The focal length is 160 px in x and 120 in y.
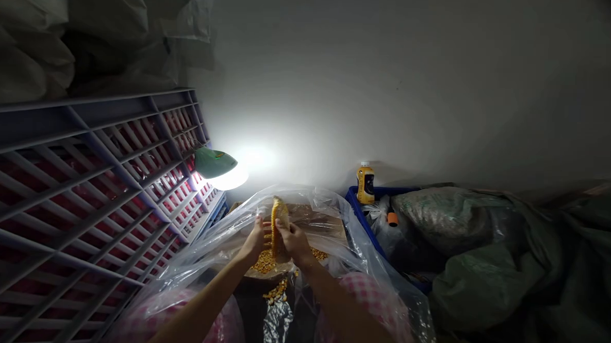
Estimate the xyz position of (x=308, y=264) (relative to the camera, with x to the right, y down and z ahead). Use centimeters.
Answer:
(0.6, 21.6, 27.5)

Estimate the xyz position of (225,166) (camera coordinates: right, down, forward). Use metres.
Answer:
(-0.199, -0.015, 0.397)

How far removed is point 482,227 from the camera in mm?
443

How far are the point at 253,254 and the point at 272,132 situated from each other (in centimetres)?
59.6

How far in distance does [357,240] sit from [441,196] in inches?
14.97

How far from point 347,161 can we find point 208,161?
704 mm

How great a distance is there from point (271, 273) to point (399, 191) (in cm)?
66.4

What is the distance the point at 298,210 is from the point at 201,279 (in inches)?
17.11

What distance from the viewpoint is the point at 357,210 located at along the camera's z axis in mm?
596

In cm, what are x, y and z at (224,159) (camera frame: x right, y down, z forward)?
(-19.9, -4.0, 39.3)

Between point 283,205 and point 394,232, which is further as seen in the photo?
point 394,232

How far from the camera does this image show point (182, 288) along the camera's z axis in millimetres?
264

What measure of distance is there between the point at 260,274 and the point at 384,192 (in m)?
0.643

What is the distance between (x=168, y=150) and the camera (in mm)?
315

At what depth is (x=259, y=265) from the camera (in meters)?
0.626

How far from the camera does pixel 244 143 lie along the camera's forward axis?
64.2 centimetres

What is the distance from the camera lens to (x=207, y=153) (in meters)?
0.374

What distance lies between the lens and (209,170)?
1.236ft

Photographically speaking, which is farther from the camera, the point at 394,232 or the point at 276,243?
the point at 394,232

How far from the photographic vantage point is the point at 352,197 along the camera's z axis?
2.151 feet
